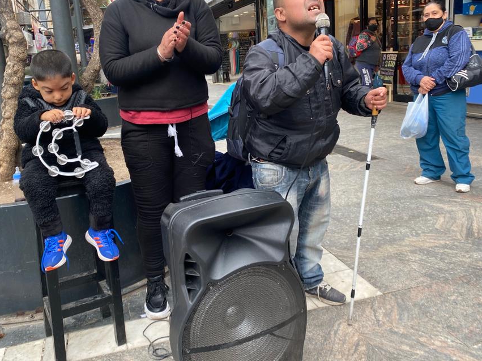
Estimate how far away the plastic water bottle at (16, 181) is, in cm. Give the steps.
Edge pixels: (15, 167), (21, 201)
Actual size ≈ 21.2 cm
Size in the image = √((21 - 15)² + (201 - 167)²) = 35 px
Focal length ≈ 430 px
Distance = focal length × actual size / size in the image = 430 × 21.2 / 35 = 260.5 cm
